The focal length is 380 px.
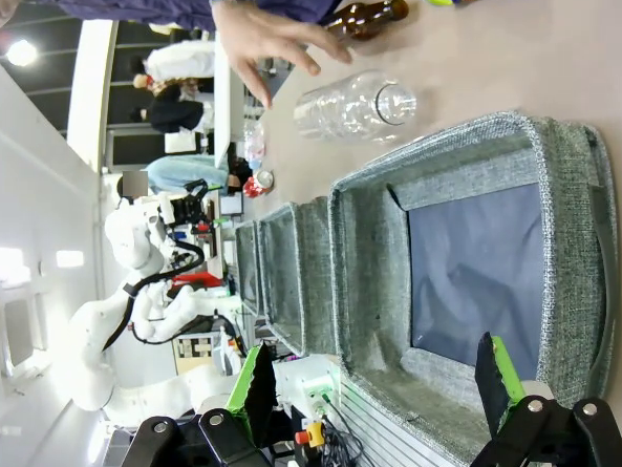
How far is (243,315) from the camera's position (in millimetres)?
2411

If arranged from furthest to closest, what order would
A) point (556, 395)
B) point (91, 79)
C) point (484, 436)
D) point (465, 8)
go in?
point (91, 79) > point (465, 8) > point (484, 436) > point (556, 395)

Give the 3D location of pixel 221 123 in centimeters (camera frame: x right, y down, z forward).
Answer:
(-49.1, -61.3, 202.8)

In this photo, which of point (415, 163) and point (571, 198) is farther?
point (415, 163)

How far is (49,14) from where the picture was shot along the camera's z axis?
4.09 meters

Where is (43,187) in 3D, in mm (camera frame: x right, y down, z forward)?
(-2792, -496, 3312)

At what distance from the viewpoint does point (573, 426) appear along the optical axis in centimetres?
7.0

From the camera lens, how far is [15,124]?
8.435ft

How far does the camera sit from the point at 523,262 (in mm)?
263

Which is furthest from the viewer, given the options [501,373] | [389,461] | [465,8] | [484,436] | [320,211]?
[389,461]

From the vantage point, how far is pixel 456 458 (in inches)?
8.71

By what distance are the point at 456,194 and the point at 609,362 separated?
0.20 metres

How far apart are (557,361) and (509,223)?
0.448ft

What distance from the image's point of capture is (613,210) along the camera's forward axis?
0.597 ft

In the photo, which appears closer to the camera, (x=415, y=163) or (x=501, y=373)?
(x=501, y=373)

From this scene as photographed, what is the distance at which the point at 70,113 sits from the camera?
4.83 m

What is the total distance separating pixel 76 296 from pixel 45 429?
1.95 meters

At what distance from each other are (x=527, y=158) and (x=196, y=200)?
83.8 cm

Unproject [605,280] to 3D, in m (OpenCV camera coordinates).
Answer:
(0.166, 0.026, 0.169)

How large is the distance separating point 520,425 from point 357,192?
362 mm

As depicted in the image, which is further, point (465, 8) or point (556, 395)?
point (465, 8)

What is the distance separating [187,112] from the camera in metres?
4.25

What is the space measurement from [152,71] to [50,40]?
262.3 cm
